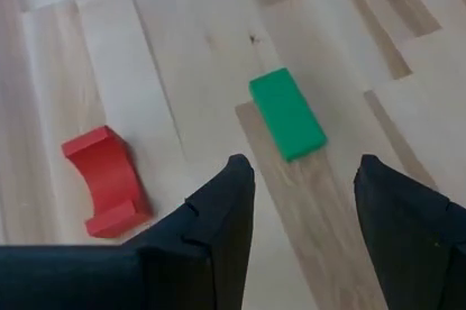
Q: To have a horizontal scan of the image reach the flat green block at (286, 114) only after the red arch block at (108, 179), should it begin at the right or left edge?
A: left
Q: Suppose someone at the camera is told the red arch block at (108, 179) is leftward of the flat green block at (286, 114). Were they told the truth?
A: yes
